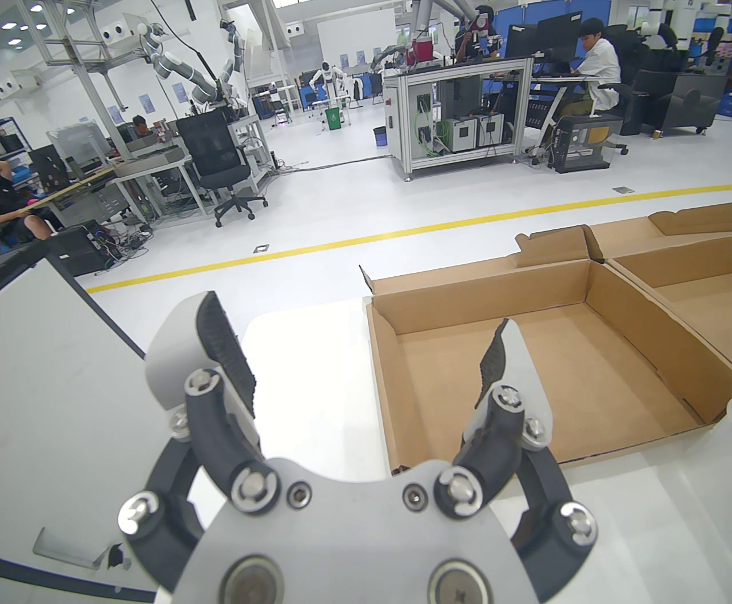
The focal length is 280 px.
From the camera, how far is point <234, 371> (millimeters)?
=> It's about 102 mm away.
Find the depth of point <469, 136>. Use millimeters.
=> Depth: 2862 mm.
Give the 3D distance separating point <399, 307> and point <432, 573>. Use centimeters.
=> approx 35.0 cm
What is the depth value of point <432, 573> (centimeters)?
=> It's about 4.7 cm away.
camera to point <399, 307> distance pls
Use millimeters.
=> Its depth is about 391 mm.
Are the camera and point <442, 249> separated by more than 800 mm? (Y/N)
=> Y
